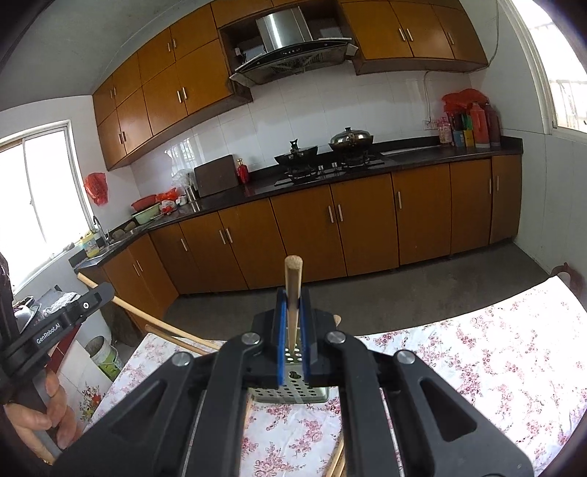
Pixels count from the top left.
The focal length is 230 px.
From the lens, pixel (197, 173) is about 190.0cm away.
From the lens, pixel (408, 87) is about 136.7cm away.
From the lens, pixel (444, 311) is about 102.9cm away.
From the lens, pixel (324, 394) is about 29.6cm away.
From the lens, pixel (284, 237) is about 148.2cm away.
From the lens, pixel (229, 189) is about 188.2cm away.
